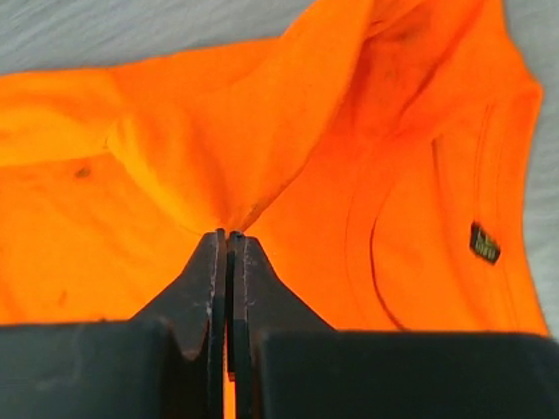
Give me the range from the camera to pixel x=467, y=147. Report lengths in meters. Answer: 0.273 m.
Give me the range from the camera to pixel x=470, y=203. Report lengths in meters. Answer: 0.278 m.
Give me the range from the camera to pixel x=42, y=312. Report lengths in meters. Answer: 0.463 m.
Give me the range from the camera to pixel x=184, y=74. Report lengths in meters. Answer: 0.344 m.
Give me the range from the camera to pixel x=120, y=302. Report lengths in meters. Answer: 0.412 m.
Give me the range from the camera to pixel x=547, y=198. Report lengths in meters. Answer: 0.265 m.
